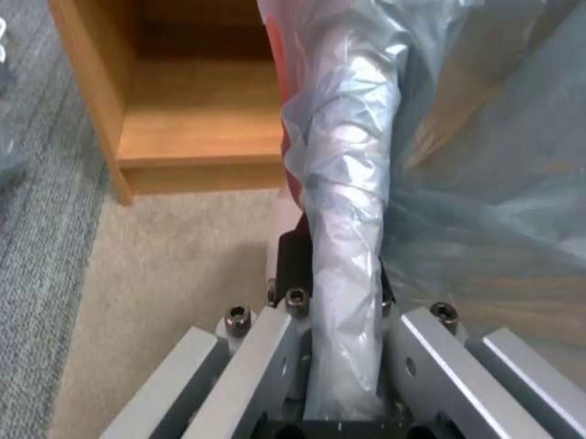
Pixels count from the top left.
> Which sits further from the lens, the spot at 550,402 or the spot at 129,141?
The spot at 129,141
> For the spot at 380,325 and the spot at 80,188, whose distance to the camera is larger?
The spot at 80,188
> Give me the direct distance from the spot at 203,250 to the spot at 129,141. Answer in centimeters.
15.2 cm
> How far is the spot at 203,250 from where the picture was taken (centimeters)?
42.4 cm
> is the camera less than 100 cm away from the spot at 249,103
Yes
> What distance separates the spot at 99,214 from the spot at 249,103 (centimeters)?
25.7 cm
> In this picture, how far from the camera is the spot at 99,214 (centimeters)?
43.1 cm
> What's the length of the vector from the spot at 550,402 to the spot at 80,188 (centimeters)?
54.2 cm
